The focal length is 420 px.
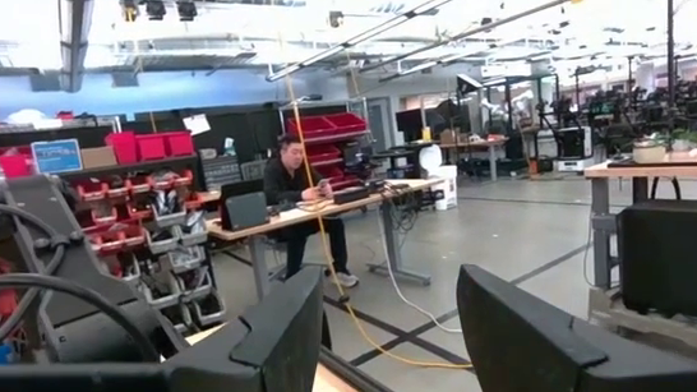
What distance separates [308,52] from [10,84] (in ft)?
10.791

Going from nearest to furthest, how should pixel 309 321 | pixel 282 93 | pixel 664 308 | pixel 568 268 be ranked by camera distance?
pixel 309 321
pixel 664 308
pixel 568 268
pixel 282 93

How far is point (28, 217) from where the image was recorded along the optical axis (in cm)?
33.3

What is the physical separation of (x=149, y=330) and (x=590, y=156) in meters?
6.164

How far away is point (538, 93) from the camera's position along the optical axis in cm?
539.9

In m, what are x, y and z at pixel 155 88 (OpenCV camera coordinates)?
(-2.321, -1.284, 4.962)

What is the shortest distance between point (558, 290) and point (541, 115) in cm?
349.0

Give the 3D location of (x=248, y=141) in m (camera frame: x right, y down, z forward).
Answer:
(-1.238, -0.675, 5.113)

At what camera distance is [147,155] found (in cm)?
219.6

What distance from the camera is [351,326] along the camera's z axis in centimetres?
265.5

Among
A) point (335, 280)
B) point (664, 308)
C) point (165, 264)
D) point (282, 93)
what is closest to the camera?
point (664, 308)

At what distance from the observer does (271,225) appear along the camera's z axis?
240.8 cm

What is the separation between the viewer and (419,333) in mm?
2425

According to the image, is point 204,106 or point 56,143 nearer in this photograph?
point 56,143

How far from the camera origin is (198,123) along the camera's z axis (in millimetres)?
4836

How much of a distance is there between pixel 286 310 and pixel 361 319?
277.7cm

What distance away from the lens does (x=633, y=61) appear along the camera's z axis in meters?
5.035

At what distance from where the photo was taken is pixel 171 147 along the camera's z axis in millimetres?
2274

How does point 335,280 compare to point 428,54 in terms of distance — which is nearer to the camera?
point 335,280

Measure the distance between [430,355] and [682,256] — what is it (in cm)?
125.7

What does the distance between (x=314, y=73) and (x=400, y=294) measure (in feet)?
11.781

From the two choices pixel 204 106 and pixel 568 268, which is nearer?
pixel 568 268

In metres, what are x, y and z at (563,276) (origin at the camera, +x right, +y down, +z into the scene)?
(1.509, 0.565, 2.858)
